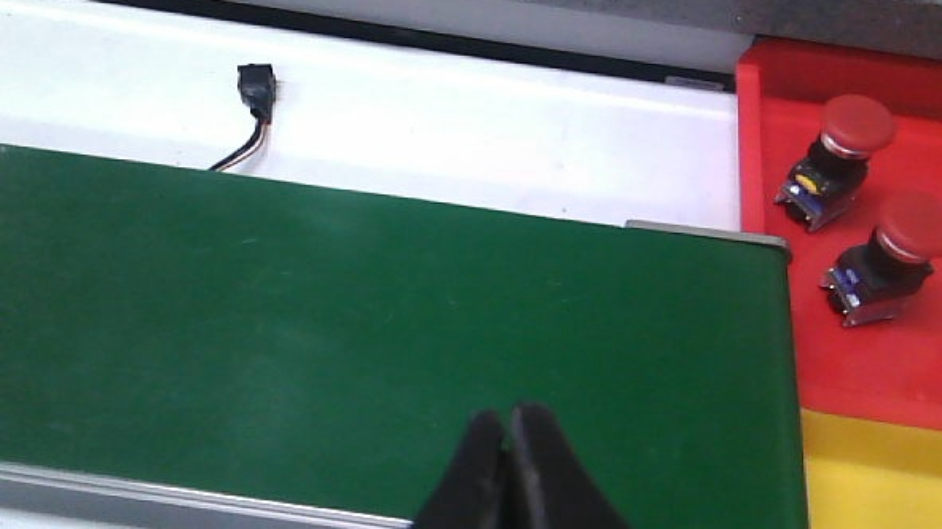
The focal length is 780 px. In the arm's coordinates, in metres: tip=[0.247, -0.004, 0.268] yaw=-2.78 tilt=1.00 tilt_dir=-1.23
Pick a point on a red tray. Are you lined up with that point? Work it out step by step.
Red tray: at (904, 370)
Spot straight below the gripper: below the image
Error right in the image ≈ 0.207 m
Error up in the image ≈ 0.152 m
Image right, in the arm's axes = (cos(yaw), sin(yaw)) = (cos(-2.78), sin(-2.78)) = (-0.935, -0.354)
Image up, in the arm's axes = (-sin(yaw), cos(yaw)) = (0.354, -0.935)
Move = error right * image right + error up * image up = 0.207 * (-0.935, -0.354) + 0.152 * (0.354, -0.935) = (-0.140, -0.215) m
New position = tip + move = (0.247, -0.004) + (-0.140, -0.215) = (0.107, -0.219) m
Length of the move = sqrt((-0.140)^2 + (-0.215)^2) = 0.257 m
Lined up (within 0.02 m)? 0.257 >= 0.02, so no
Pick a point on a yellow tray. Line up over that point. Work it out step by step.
Yellow tray: at (887, 485)
Spot straight below the gripper: below the image
Error right in the image ≈ 0.181 m
Error up in the image ≈ 0.092 m
Image right, in the arm's axes = (cos(yaw), sin(yaw)) = (cos(-2.78), sin(-2.78)) = (-0.935, -0.354)
Image up, in the arm's axes = (-sin(yaw), cos(yaw)) = (0.354, -0.935)
Move = error right * image right + error up * image up = 0.181 * (-0.935, -0.354) + 0.092 * (0.354, -0.935) = (-0.137, -0.150) m
New position = tip + move = (0.247, -0.004) + (-0.137, -0.150) = (0.110, -0.154) m
Length of the move = sqrt((-0.137)^2 + (-0.150)^2) = 0.203 m
Lined up before moving (within 0.02 m)? 0.203 >= 0.02, so no
